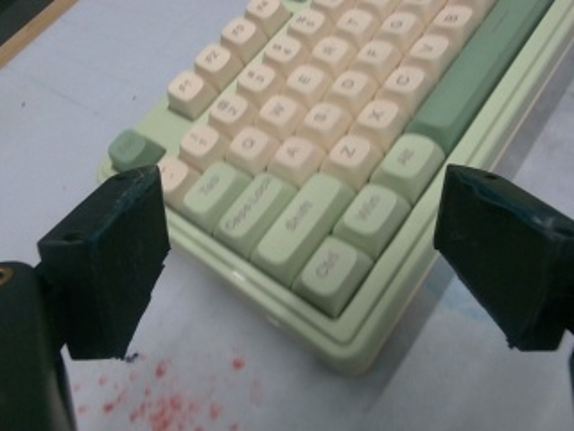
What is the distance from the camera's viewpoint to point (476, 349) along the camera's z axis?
125mm

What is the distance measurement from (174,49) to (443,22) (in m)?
0.179

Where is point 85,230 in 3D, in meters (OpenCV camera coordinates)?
(-0.039, 0.003, 0.074)

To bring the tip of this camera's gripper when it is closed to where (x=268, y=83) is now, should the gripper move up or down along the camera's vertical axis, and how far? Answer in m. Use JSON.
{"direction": "up", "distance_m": 0.052}

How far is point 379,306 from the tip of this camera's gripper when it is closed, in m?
0.043

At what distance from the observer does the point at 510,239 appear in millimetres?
81

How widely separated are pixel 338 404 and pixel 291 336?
2.8cm

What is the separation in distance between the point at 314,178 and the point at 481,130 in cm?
6.2

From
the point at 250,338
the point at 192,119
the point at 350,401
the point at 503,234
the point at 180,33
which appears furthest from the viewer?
the point at 180,33

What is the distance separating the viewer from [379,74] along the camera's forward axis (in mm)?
158

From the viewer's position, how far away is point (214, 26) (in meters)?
0.264

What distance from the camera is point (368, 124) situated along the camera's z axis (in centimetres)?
14.4

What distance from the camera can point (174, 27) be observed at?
10.96 inches

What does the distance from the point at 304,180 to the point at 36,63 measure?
0.293m

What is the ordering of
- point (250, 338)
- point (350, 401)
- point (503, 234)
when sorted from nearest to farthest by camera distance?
1. point (503, 234)
2. point (350, 401)
3. point (250, 338)

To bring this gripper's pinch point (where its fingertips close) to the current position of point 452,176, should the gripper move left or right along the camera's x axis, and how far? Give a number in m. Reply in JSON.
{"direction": "right", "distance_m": 0.038}

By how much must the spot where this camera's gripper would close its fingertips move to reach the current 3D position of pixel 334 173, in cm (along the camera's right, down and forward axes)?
(1.4, -1.1, 3.3)

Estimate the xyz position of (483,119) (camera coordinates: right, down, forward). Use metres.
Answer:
(0.071, -0.035, 0.141)

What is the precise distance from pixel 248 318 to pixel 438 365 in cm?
6.9

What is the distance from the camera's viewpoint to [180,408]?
0.464ft

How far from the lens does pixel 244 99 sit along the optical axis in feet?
0.538

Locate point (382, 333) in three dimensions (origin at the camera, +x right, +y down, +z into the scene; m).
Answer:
(0.031, 0.038, 0.125)

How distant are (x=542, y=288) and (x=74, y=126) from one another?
0.884 feet

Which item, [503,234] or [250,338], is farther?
[250,338]

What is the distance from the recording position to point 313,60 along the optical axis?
0.556 feet

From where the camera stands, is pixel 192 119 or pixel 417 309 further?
pixel 192 119

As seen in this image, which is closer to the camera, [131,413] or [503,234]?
[503,234]
